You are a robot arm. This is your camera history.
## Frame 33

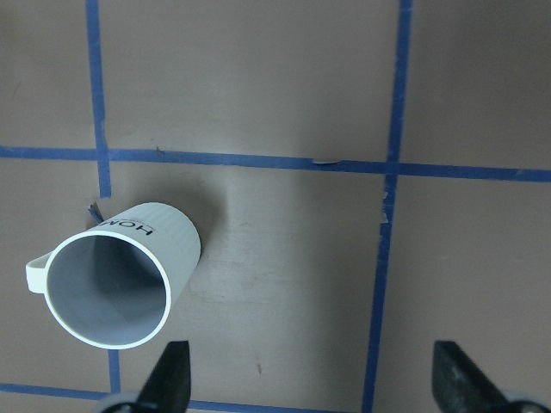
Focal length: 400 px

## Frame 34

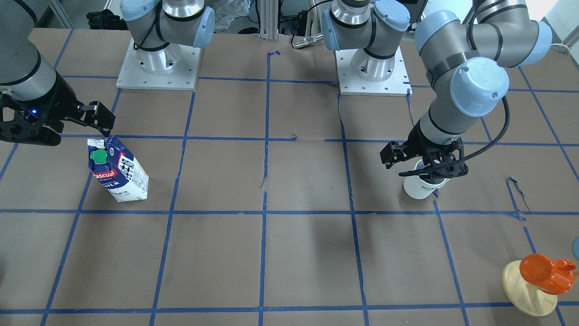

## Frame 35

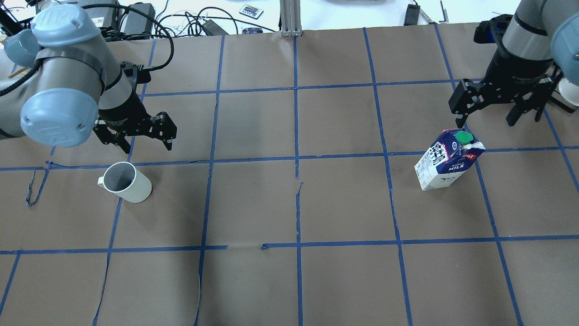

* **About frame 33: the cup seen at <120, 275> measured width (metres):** 0.078
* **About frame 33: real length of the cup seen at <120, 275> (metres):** 0.118
